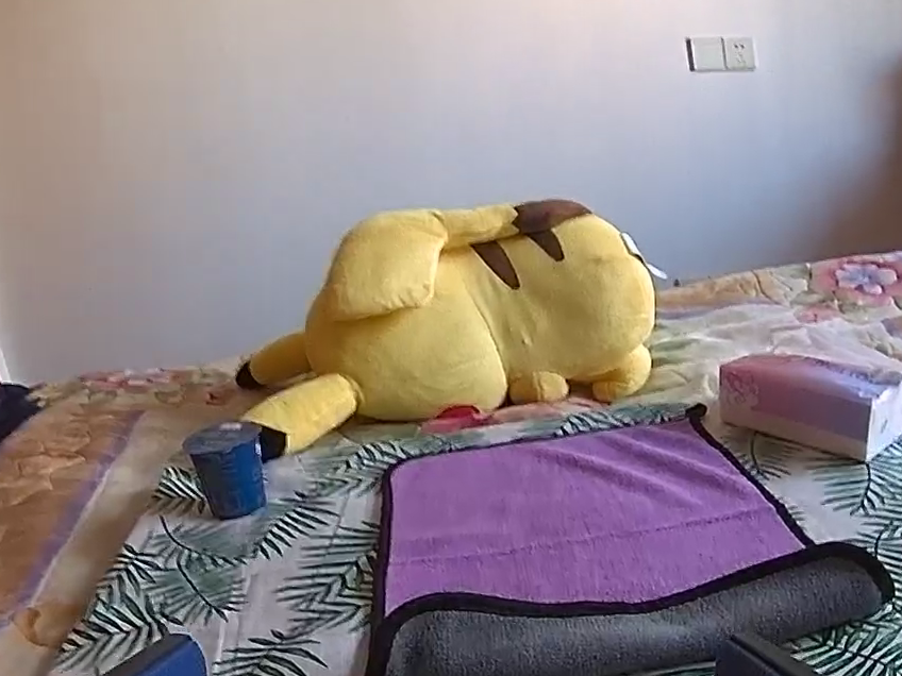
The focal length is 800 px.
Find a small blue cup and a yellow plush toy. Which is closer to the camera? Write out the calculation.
Small blue cup: at (224, 471), depth ≈ 61.6 cm
Yellow plush toy: at (469, 317), depth ≈ 81.6 cm
Comparison: 61.6 < 81.6
Closer: small blue cup
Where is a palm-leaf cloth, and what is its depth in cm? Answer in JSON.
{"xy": [288, 572], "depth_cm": 54.7}
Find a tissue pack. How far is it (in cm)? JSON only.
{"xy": [809, 402], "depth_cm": 61.2}
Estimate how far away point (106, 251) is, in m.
1.742
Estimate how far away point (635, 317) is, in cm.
82.9
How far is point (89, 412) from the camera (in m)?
0.909
